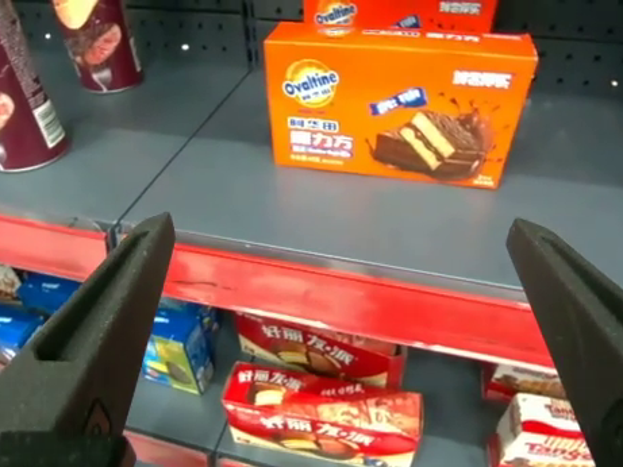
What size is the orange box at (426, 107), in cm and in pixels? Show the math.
Actual size ≈ 17.9 cm
Endpoints: (267, 99), (520, 112)
Size in pixels = √((520 − 267)² + (112 − 99)²) = 253 px
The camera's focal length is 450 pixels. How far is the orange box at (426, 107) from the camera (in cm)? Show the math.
Depth = focal length × actual size ÷ size in pixels = 450 × 17.9 ÷ 253 = 31.8 cm
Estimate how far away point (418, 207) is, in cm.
32.9
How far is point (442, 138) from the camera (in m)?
0.33
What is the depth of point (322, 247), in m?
0.30
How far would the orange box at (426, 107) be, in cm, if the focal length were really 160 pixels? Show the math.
Depth = focal length × actual size ÷ size in pixels = 160 × 17.9 ÷ 253 = 11.3 cm
